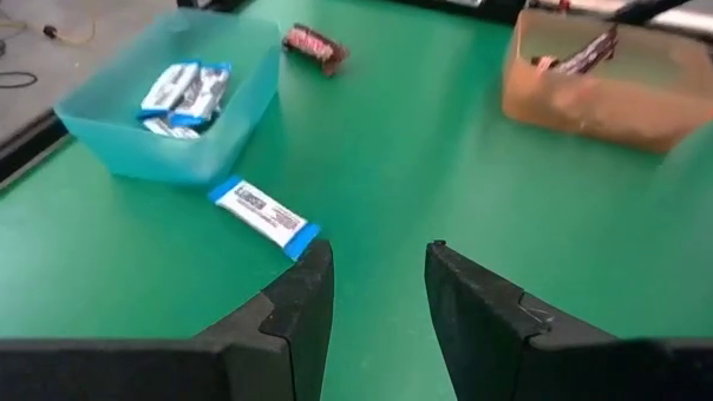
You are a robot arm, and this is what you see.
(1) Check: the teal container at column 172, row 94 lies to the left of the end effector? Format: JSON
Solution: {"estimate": true}
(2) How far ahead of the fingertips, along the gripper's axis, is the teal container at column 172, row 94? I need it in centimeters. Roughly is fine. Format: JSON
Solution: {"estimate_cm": 29}
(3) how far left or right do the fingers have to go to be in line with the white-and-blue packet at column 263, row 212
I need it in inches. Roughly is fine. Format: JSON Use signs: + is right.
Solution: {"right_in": -3}
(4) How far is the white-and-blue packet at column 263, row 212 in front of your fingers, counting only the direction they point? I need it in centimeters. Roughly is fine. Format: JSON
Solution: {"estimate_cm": 18}
